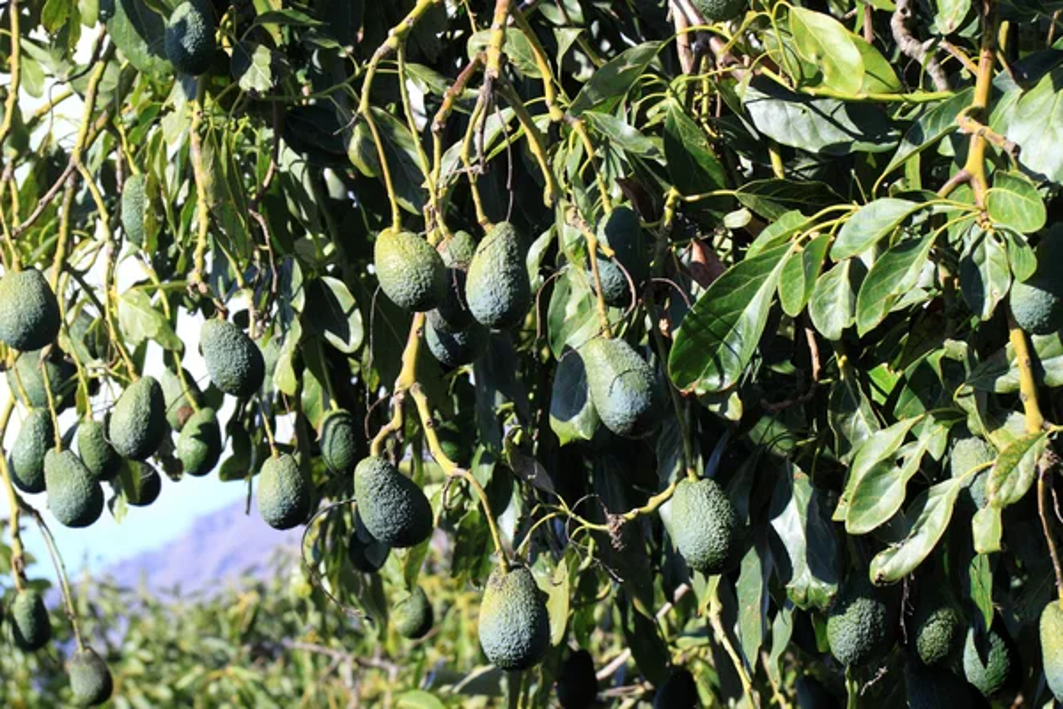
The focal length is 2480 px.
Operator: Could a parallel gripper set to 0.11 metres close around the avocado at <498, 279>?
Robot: Yes.
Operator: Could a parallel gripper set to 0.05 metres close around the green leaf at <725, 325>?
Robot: No.
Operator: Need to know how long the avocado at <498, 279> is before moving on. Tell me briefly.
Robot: 0.09 metres end to end.
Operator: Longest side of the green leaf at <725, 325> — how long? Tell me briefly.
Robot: Around 0.17 metres long.
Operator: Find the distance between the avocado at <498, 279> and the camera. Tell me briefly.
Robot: 2.17 metres.
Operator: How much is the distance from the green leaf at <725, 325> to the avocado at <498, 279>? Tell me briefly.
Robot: I'd say 0.26 metres.
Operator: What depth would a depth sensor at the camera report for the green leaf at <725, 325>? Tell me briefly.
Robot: Approximately 2.32 metres.
